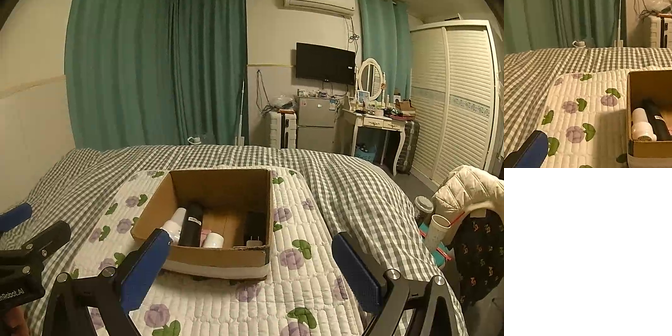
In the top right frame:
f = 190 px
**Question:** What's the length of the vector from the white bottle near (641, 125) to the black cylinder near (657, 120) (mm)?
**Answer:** Somewhere around 43 millimeters.

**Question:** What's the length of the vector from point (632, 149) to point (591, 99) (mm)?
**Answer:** Somewhere around 245 millimeters.

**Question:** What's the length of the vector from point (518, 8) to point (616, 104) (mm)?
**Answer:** Somewhere around 1374 millimeters.

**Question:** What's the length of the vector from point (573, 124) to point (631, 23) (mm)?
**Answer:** Somewhere around 2054 millimeters.

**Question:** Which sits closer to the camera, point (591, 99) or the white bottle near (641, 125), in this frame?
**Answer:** The white bottle near (641, 125) is nearer the lens.

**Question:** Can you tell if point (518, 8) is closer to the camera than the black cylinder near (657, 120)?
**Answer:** nope

